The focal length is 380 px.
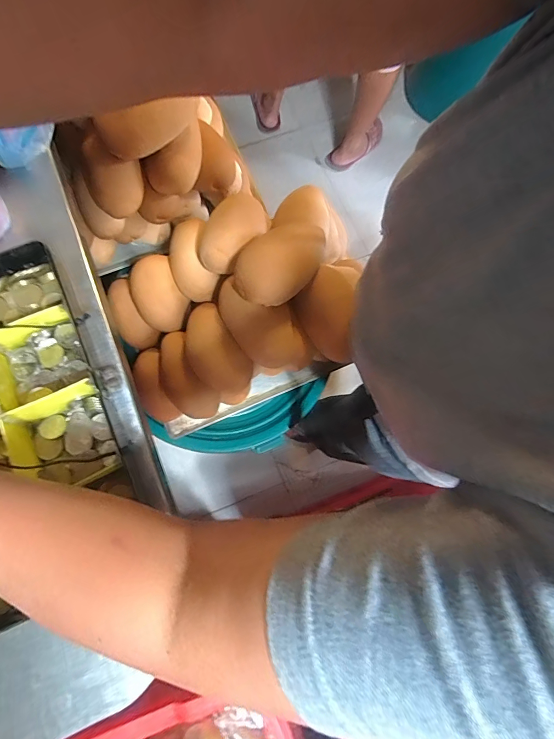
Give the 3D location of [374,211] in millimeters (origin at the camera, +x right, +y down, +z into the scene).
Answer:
(312, -548, 1327)

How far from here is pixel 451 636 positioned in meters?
0.130

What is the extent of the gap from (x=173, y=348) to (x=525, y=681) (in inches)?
21.43

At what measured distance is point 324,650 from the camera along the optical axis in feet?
0.482

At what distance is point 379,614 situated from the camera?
0.469 feet

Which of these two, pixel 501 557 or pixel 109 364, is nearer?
pixel 501 557

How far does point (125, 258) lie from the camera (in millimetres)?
677

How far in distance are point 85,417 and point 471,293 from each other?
31.3 cm

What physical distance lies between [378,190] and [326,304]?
0.967 meters

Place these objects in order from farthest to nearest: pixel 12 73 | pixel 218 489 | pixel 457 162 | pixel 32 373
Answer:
pixel 218 489, pixel 32 373, pixel 457 162, pixel 12 73

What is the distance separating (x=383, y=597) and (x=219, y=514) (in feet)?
3.359

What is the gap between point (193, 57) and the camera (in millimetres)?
151

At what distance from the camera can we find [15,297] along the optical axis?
0.327 meters

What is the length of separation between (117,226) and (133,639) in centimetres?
57.0

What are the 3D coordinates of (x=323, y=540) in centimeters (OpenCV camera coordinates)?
(1.7, 7.3, 17.4)

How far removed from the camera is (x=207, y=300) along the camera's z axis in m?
0.562

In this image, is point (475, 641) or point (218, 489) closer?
point (475, 641)

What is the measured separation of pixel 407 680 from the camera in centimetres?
13.5

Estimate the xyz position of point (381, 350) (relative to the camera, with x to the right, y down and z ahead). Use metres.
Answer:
(0.069, -0.016, 0.283)

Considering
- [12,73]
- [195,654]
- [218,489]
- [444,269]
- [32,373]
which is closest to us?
[12,73]

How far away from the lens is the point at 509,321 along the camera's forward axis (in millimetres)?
197

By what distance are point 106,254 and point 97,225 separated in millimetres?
100

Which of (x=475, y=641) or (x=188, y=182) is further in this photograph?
(x=188, y=182)
